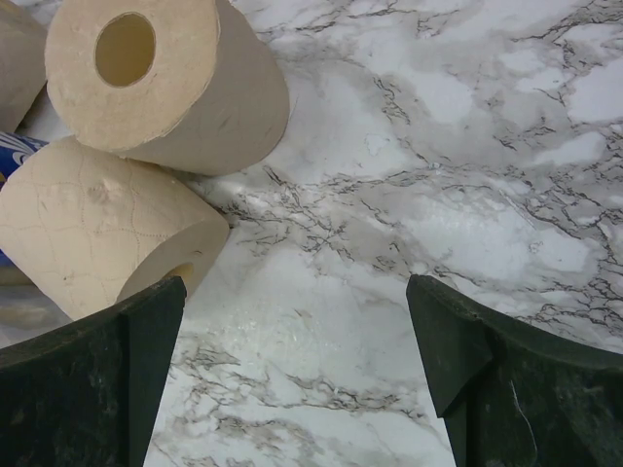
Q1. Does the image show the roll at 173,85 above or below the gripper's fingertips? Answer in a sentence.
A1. In the image, the roll at 173,85 is above the gripper's fingertips.

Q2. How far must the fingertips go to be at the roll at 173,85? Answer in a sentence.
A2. The gap is 4.9 in.

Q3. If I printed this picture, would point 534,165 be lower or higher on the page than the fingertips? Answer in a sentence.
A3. Point 534,165 is higher in the picture.

